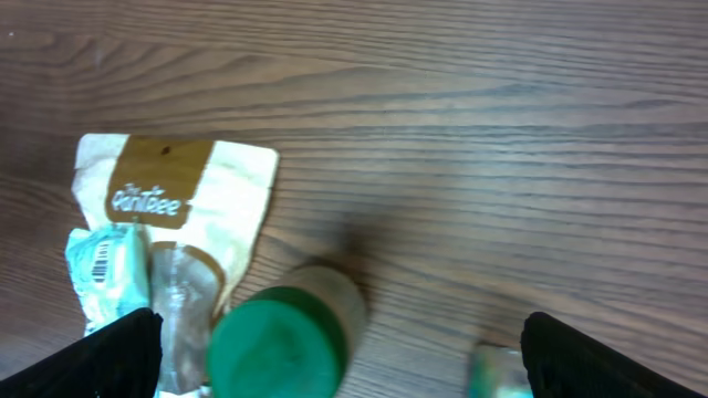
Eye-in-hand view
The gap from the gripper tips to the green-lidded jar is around 8.0 cm.
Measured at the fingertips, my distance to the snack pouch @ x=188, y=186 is 17.6 cm.
